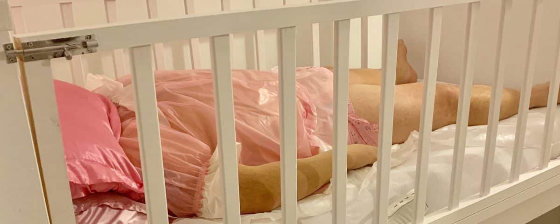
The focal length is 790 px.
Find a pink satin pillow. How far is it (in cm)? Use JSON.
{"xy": [93, 143], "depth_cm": 219.8}
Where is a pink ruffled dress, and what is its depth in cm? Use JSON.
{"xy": [249, 125], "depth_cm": 258.8}
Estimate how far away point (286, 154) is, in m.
2.098
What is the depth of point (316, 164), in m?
2.471
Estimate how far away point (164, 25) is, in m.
1.878
